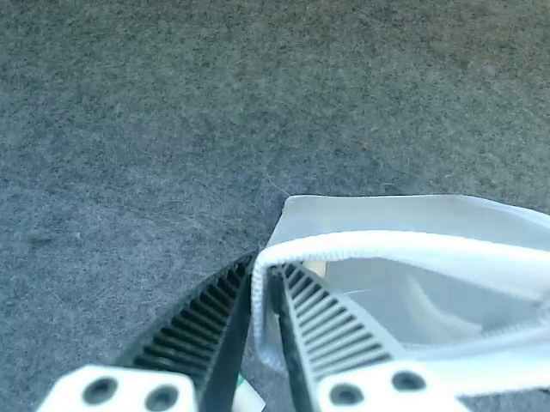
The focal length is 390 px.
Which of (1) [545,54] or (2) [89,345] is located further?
(1) [545,54]

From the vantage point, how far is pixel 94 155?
0.894ft

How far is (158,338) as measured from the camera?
89 millimetres

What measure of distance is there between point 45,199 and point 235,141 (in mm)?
136

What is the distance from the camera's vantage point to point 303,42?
292 millimetres

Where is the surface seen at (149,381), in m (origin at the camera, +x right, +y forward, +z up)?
(-0.023, 0.073, -0.032)

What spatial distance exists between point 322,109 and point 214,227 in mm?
117

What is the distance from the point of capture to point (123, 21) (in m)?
0.29

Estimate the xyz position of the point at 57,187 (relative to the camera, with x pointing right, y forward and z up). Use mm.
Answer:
(-148, 268, 15)

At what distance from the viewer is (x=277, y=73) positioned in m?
0.29

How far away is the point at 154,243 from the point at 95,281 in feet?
0.15

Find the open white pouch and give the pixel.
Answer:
[412, 249]

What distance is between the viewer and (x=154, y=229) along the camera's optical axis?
26.6 centimetres

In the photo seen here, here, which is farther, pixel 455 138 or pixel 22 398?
pixel 455 138

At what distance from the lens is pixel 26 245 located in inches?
10.29

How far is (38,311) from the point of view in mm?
256

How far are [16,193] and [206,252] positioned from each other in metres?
0.14
